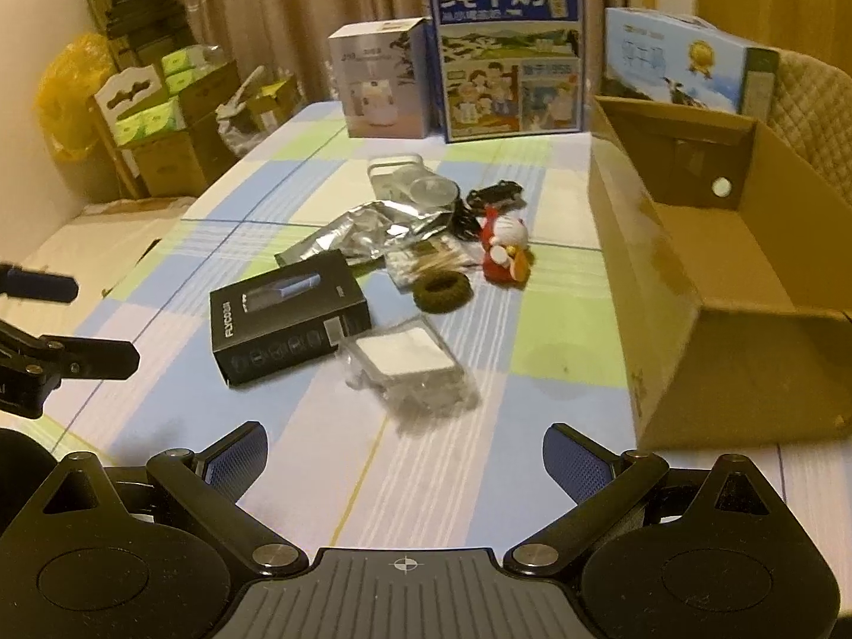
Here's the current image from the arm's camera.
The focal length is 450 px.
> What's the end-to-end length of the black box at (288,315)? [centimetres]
12 cm.
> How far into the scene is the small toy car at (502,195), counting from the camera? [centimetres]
47 cm.
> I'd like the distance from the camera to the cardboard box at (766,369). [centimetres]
18 cm.
